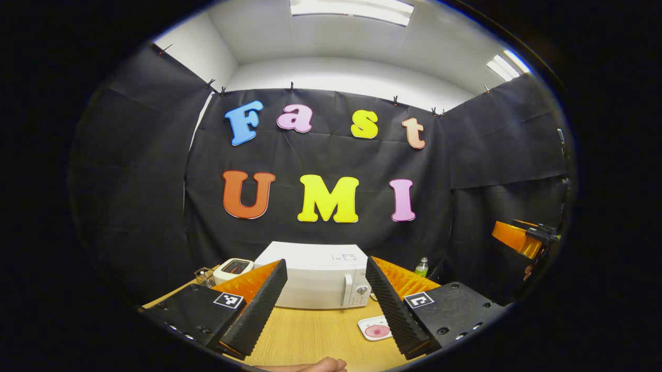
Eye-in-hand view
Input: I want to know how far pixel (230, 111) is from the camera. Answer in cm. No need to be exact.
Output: Approximately 84 centimetres
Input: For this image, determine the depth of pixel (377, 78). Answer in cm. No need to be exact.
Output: Approximately 120 centimetres
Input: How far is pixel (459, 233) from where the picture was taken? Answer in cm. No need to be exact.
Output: Approximately 79 centimetres
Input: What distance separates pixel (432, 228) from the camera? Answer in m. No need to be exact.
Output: Approximately 0.91 metres
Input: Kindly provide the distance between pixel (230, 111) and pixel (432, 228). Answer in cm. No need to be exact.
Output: Approximately 157 centimetres
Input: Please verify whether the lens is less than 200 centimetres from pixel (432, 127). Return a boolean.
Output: True
